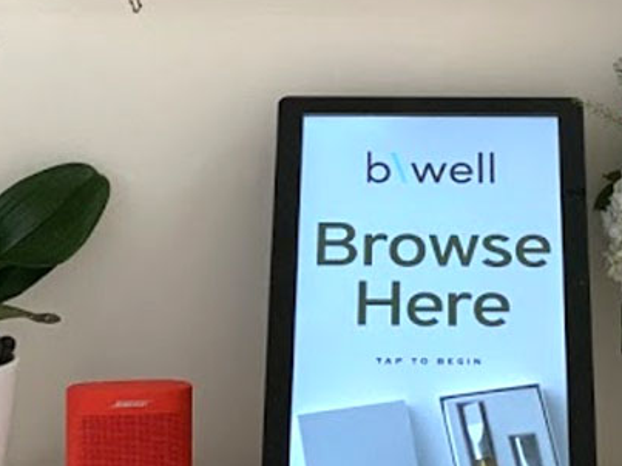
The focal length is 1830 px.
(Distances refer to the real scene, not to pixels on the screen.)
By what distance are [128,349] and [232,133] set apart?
0.24 meters

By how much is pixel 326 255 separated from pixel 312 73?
8.8 inches

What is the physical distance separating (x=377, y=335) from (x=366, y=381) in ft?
0.15

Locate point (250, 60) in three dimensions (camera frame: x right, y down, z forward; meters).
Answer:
(-0.06, -0.17, 1.81)

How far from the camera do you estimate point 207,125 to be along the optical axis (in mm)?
1820

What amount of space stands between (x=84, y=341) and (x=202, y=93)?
0.90 feet

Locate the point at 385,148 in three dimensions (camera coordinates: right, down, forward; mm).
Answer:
(69, -78, 1704)

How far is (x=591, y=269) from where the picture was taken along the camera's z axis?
6.00 ft

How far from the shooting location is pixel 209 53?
5.94 ft

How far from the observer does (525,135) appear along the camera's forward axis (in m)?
1.69

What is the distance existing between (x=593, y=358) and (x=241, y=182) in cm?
39

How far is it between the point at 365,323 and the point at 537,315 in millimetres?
155

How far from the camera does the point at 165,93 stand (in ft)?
5.97

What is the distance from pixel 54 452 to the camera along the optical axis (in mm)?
1863

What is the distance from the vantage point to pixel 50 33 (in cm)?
182

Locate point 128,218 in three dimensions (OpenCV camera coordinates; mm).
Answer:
(-180, -15, 1832)

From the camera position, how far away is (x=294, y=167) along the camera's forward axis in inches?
66.9

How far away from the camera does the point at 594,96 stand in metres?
1.78
